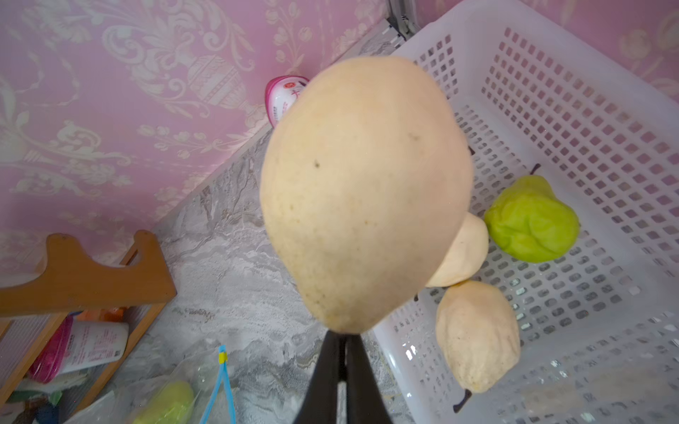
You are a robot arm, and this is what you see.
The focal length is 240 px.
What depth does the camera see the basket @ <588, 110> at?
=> 21 cm
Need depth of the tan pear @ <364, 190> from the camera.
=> 7 cm
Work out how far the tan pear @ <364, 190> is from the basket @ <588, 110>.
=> 26 cm
